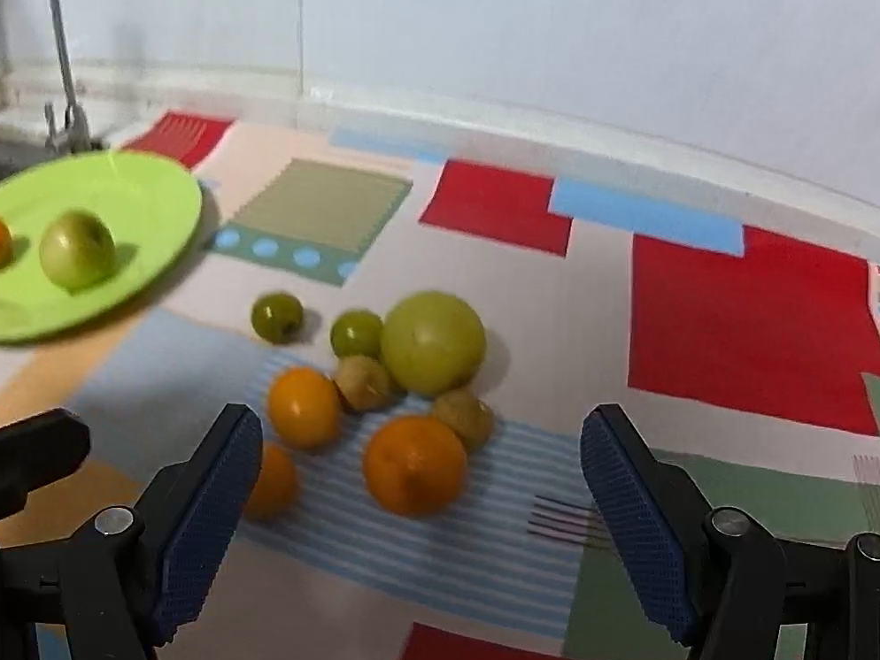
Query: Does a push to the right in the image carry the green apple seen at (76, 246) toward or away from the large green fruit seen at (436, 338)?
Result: Toward
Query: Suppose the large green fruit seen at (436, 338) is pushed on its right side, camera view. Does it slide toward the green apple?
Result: Yes
